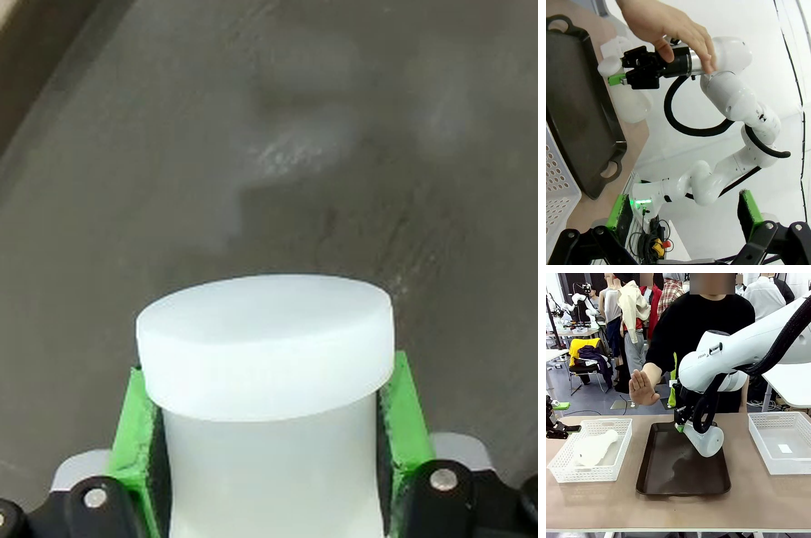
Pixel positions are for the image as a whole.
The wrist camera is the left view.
[INFO] estimated depth of the tray near (446, 110): 22.7 cm
[INFO] d(the spot at (311, 268), the tray near (446, 110)): 7.7 cm
[INFO] the spot at (311, 268) camera depth: 24.7 cm
[INFO] viewer distance to the spot at (137, 162): 25.2 cm
[INFO] estimated depth of the spot at (473, 378): 24.3 cm
